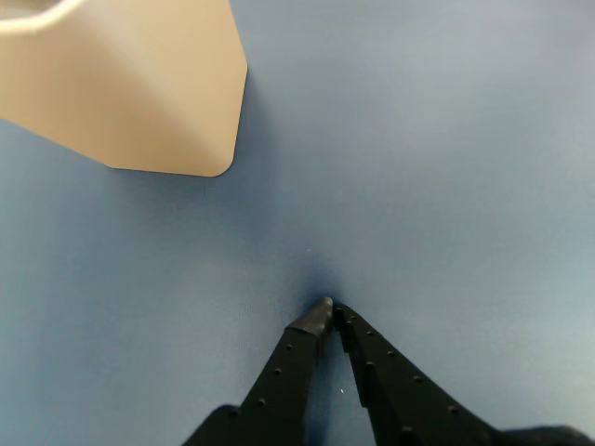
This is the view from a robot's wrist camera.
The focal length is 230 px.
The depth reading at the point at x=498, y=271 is 129 mm.
